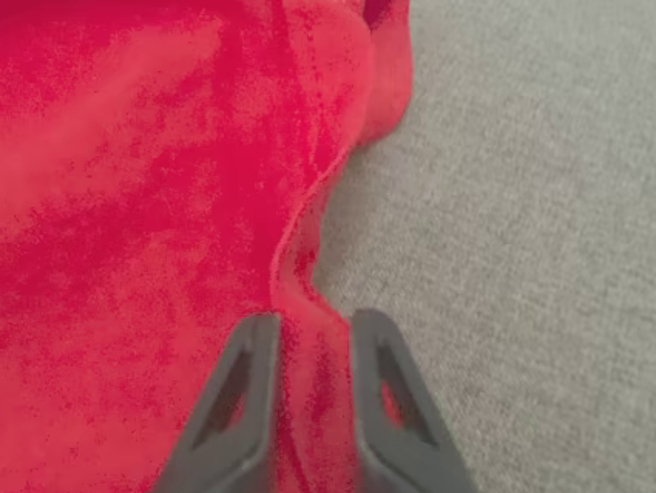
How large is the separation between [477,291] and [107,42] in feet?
0.32

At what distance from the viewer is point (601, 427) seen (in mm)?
137

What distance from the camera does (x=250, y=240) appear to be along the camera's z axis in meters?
0.15

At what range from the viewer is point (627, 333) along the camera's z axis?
154mm

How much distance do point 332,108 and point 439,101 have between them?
0.157 ft

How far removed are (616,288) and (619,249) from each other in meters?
0.01

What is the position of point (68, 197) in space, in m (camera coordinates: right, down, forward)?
(-0.049, -0.009, 0.147)

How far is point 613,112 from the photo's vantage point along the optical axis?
0.704 feet

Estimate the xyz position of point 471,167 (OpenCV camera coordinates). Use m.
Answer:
(0.037, -0.020, 0.191)

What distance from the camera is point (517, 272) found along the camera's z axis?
0.540 ft

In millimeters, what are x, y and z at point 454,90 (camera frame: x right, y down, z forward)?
(36, -44, 217)

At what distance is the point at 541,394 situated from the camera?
142 mm

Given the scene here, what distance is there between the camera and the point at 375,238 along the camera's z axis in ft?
0.56

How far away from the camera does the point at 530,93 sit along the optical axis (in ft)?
0.72

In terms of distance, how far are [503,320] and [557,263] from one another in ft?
0.07

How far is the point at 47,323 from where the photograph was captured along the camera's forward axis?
135 mm
